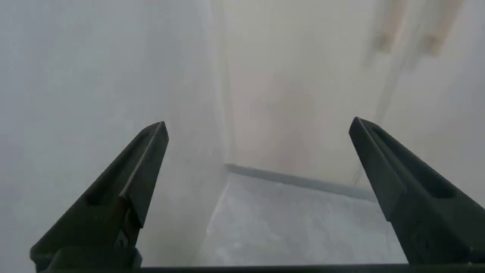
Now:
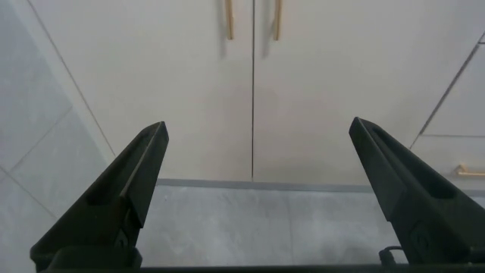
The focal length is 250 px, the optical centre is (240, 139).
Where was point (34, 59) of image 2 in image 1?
[205, 57]
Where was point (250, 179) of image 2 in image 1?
[352, 184]
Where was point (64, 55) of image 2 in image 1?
[226, 56]
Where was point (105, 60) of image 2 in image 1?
[259, 62]
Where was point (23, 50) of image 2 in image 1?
[202, 50]
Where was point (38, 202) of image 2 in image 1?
[188, 171]
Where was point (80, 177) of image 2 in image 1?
[210, 158]
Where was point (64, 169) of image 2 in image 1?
[203, 149]
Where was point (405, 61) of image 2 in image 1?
out of view
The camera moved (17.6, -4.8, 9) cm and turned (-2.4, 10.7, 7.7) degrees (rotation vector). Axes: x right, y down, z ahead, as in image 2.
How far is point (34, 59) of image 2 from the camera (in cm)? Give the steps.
Same point in image 1: (205, 57)
Lens distortion: small
With the camera's turn undone = (205, 57) rotated by (2.4, -10.7, -7.7) degrees = (142, 50)
Shift in x = 142 - 34 = 108 px
Pixels from centre = 142 - 240 = -98 px
Depth = (focal length * move right - pixels from centre * move ahead) / shift = (250 * 17.6 - (-98) * 9) / 108 = (4400 - (-882)) / 108 = 5282 / 108 = 48.9 cm
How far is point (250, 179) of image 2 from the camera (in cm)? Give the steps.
Same point in image 1: (352, 184)
Lens distortion: small
With the camera's turn undone = (352, 184) rotated by (2.4, -10.7, -7.7) degrees = (303, 159)
Shift in x = 303 - 250 = 53 px
Pixels from centre = 303 - 240 = 63 px
Depth = (focal length * move right - pixels from centre * move ahead) / shift = (250 * 17.6 - 63 * 9) / 53 = (4400 - 567) / 53 = 3833 / 53 = 72.3 cm
